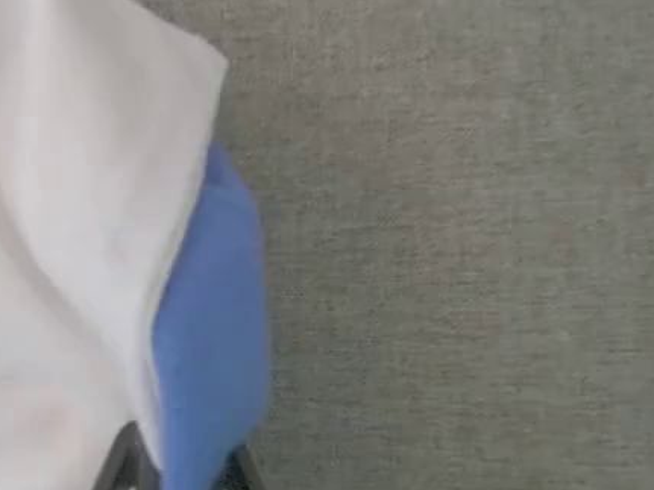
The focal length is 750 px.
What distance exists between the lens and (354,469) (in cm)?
15.0

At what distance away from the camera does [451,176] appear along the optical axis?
16.6cm

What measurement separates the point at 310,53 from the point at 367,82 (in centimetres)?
1.5

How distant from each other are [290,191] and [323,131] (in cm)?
1.5

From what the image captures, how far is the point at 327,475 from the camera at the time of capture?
150mm

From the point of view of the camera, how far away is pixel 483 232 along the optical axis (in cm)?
16.2

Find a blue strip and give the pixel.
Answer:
(213,332)

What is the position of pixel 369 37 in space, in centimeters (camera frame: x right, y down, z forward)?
(0.8, -4.5, 17.6)

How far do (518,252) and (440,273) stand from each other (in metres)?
0.016

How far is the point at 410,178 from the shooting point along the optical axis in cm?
16.6

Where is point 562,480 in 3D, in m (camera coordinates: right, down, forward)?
(0.045, 0.046, 0.150)

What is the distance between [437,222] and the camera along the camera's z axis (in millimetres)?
163

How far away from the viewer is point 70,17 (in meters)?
0.121

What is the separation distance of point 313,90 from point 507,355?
0.229 ft

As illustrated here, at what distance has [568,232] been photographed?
16.3 centimetres
